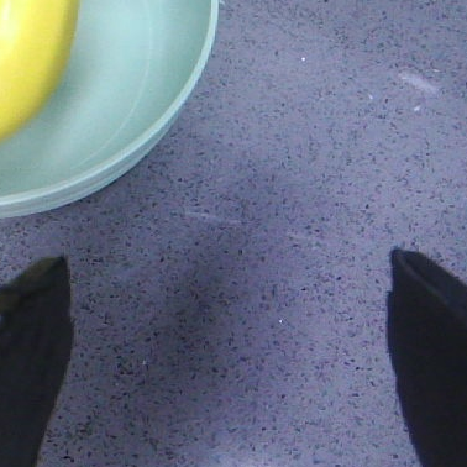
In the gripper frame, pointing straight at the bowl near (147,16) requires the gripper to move up.
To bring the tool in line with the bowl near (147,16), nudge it left.
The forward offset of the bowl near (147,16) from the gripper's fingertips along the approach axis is 9.2 in.
